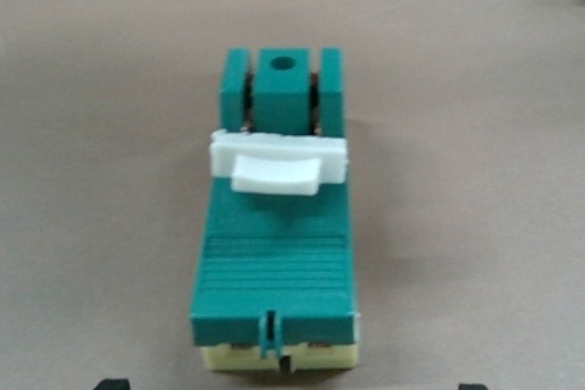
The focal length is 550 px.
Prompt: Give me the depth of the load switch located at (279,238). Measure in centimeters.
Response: 16.0

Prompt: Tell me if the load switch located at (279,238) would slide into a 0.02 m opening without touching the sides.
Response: no

